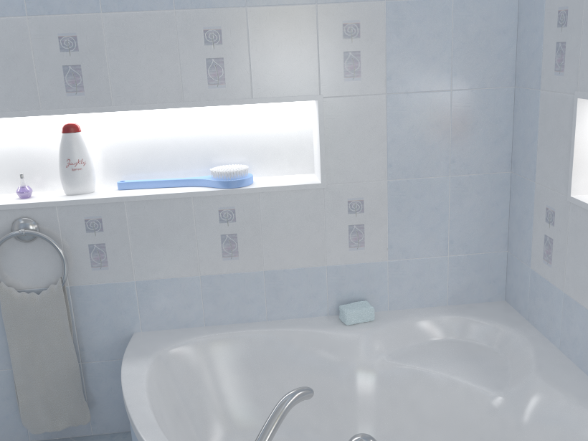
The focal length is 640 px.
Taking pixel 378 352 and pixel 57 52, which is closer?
pixel 57 52

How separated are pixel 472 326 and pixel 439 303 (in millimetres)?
176

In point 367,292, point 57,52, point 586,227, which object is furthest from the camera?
point 367,292

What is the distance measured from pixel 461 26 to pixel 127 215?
1.44 m

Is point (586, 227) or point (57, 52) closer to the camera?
point (586, 227)

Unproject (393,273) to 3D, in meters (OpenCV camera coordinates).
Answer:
(0.41, 0.22, 2.60)

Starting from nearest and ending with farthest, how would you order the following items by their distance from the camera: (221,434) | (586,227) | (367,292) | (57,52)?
(586,227) < (57,52) < (221,434) < (367,292)

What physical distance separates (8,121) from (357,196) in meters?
1.39

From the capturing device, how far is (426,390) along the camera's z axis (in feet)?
7.61

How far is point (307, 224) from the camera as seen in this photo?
251 cm

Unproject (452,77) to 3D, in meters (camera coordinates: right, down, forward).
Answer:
(0.60, -0.54, 2.41)

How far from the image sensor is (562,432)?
1890mm

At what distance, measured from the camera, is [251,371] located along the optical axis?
8.22 ft

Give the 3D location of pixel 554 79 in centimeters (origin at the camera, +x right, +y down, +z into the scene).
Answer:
(88, -47, 214)

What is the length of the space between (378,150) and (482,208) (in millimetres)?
495

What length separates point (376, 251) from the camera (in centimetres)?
257

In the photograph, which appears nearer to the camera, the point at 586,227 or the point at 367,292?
the point at 586,227

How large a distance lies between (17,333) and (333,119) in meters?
1.46

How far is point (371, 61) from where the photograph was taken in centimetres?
237

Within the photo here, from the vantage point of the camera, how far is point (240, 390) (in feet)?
8.18

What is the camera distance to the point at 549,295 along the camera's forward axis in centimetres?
228

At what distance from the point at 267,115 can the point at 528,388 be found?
4.60ft

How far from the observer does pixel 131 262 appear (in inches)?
97.6
